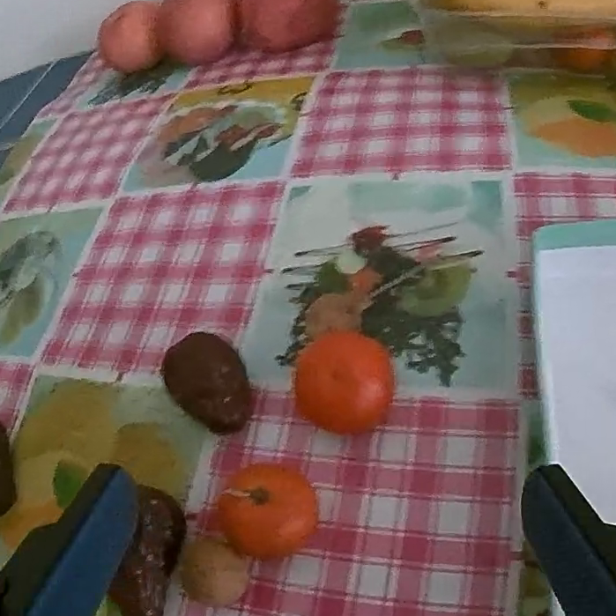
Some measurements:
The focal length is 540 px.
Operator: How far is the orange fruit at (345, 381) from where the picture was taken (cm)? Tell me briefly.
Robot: Depth: 19.5 cm.
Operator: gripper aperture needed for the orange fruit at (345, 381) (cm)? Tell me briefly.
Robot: About 3.8 cm across.
